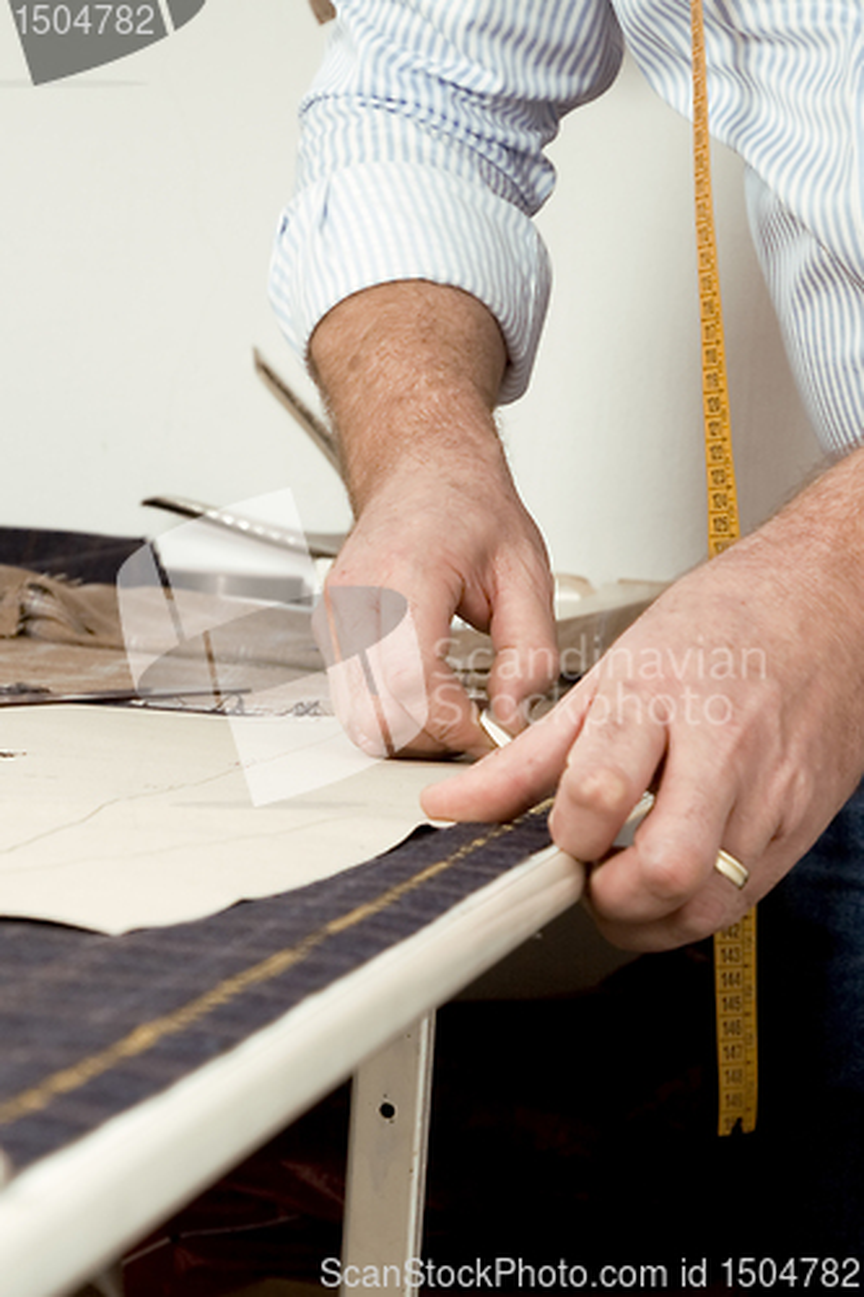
Quick one: depth of the shirt cuff near (x=411, y=247)?
a: 812 millimetres b: 1361 millimetres
Answer: a
Quick one: depth of the surface at (x=538, y=771)?
a: 1845 millimetres b: 999 millimetres c: 3407 millimetres d: 541 millimetres
Answer: d
Quick one: depth of the surface at (x=826, y=281)?
a: 214 millimetres b: 408 millimetres c: 779 millimetres d: 1488 millimetres
Answer: c
Quick one: depth of the surface at (x=779, y=737)?
a: 1026 millimetres b: 558 millimetres c: 304 millimetres
Answer: b
Quick one: depth of the surface at (x=455, y=413)?
a: 527 millimetres b: 374 millimetres c: 266 millimetres d: 742 millimetres
Answer: d
If I drew a straight line from the shirt cuff near (x=411, y=247) to the surface at (x=779, y=737), how long would it be?
a: 103 millimetres b: 653 millimetres c: 190 millimetres d: 352 millimetres
Answer: d
Straight-line distance, the surface at (x=826, y=281) to the surface at (x=538, y=771)?
a: 173 millimetres b: 677 millimetres c: 1340 millimetres d: 342 millimetres
Answer: d
